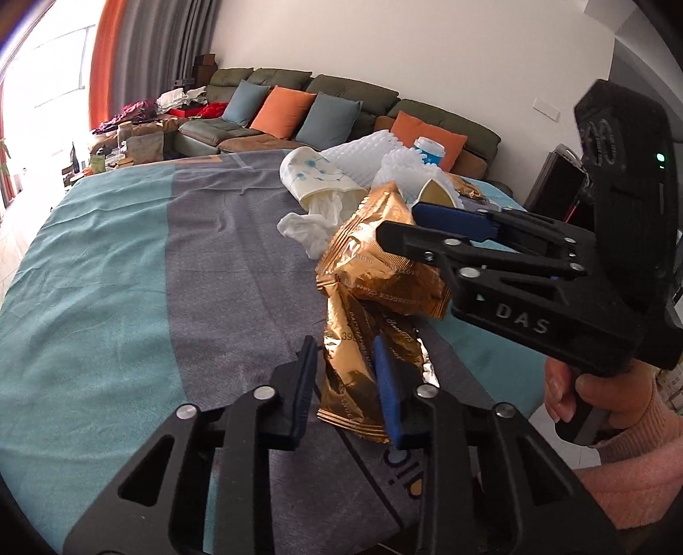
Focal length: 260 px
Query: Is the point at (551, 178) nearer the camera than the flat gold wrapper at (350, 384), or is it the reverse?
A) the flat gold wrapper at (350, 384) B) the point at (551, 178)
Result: A
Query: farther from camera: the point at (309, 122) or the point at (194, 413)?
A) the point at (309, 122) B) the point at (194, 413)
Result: A
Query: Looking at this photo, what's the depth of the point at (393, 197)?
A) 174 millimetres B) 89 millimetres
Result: A
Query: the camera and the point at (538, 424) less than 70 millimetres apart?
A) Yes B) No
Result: B
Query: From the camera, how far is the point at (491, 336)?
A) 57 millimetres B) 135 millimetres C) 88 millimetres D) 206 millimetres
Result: D
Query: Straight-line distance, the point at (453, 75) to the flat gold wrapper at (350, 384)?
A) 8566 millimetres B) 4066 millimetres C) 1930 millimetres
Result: C
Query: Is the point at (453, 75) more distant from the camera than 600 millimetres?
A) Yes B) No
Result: A
